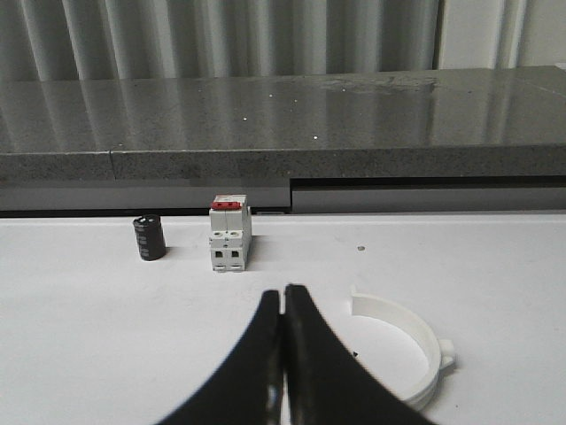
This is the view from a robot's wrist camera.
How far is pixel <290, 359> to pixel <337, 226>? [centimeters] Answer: 47.1 centimeters
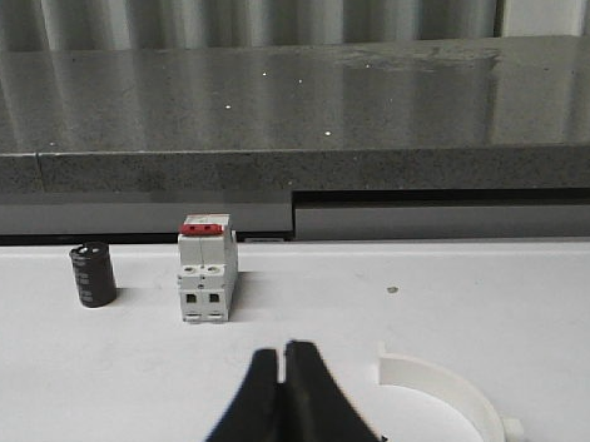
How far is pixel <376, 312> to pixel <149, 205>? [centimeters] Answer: 24.2 centimeters
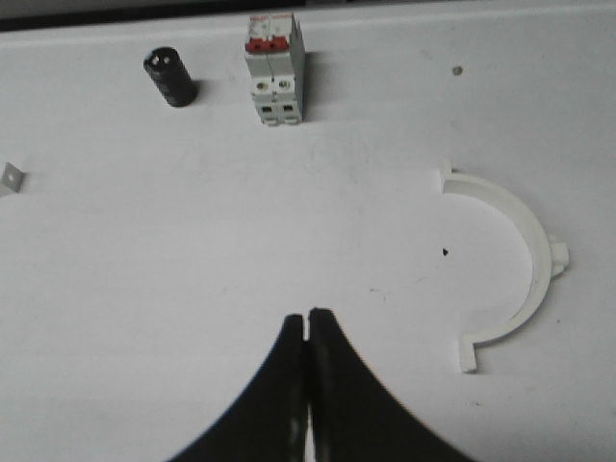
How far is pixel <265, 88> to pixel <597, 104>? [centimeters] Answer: 25.6 centimeters
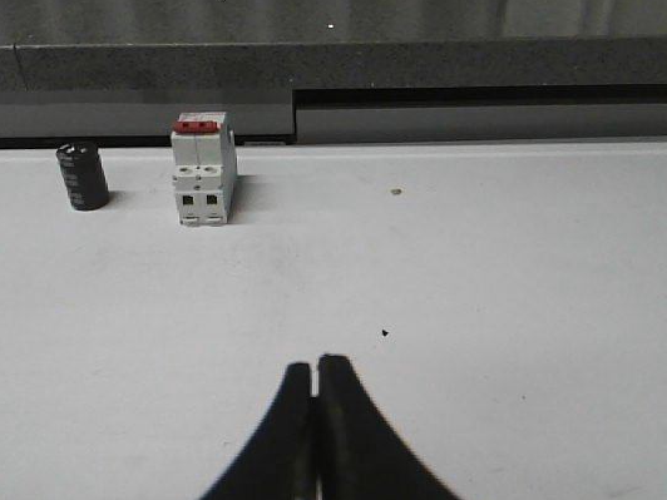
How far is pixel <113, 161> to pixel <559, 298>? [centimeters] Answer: 38.3 centimeters
